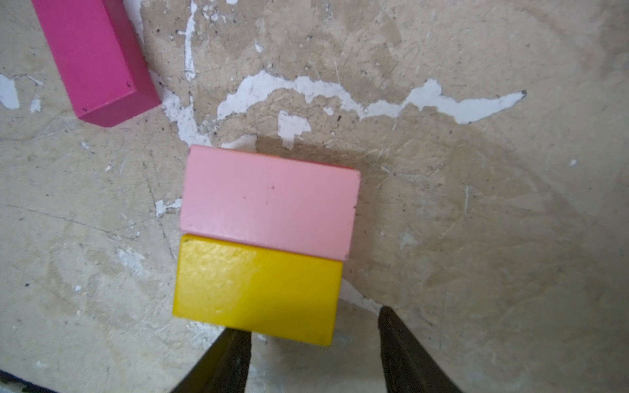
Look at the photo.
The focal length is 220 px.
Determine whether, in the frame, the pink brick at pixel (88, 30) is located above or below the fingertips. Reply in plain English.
The pink brick at pixel (88, 30) appears above the fingertips in the frame.

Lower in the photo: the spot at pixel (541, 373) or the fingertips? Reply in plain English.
The spot at pixel (541, 373) is lower in the photo.

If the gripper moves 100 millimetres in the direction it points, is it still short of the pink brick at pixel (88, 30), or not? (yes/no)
No

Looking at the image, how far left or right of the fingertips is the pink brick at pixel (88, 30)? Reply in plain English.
The arm's lateral step to align the jaws with the pink brick at pixel (88, 30) is 91 millimetres left.

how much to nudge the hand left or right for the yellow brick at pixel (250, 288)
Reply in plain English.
The side offset from the fingertips to the yellow brick at pixel (250, 288) works out to 21 millimetres left.

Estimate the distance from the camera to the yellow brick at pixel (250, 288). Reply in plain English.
From where the picture was taken, the yellow brick at pixel (250, 288) is about 77 millimetres away.

